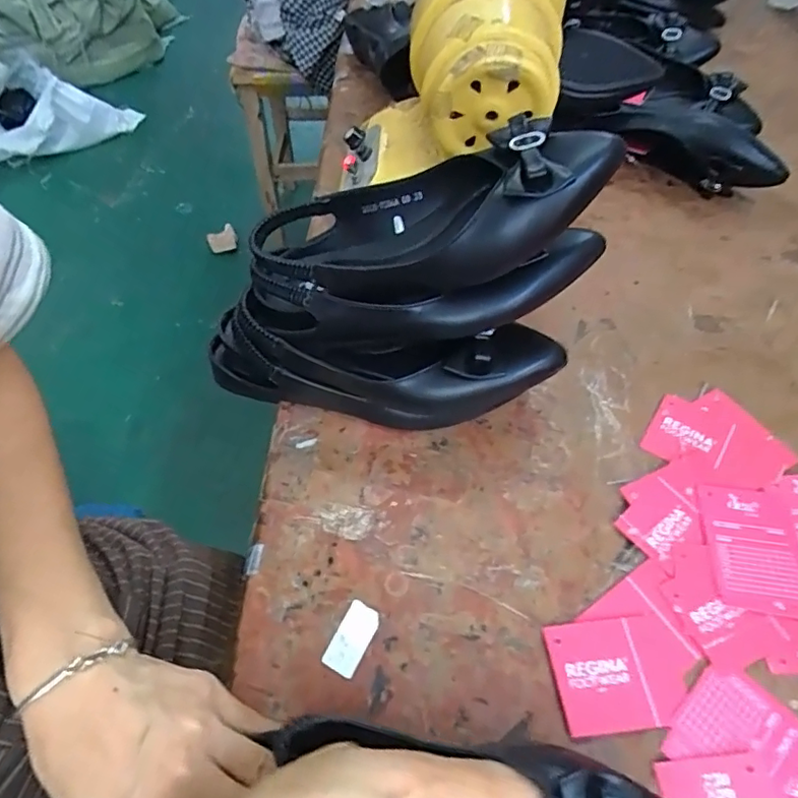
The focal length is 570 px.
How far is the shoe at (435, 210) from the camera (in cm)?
36.5
